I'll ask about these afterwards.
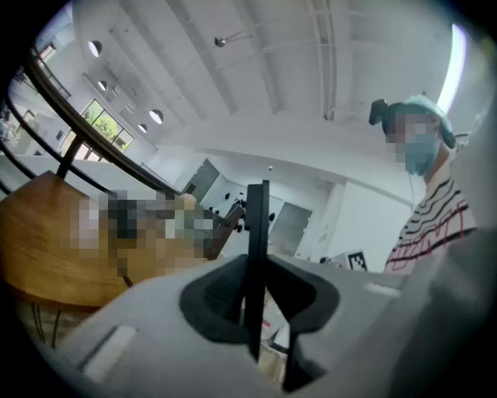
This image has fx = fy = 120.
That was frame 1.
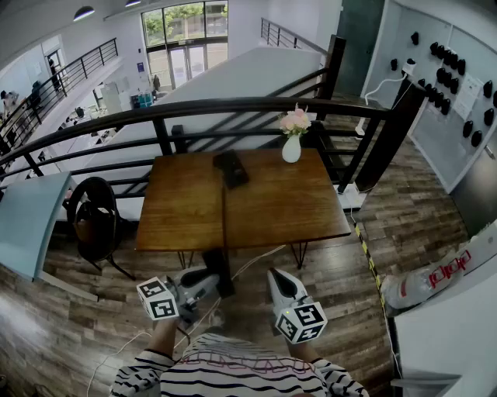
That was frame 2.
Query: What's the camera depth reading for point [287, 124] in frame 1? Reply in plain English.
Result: Depth: 222 cm.
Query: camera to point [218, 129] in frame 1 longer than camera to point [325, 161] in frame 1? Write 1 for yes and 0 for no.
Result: 1
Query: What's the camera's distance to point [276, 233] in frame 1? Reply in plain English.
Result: It's about 358 cm away.
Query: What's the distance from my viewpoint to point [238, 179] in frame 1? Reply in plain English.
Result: I'd say 468 cm.
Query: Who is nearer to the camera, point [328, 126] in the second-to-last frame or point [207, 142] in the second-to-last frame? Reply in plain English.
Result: The closer one is point [328, 126] in the second-to-last frame.
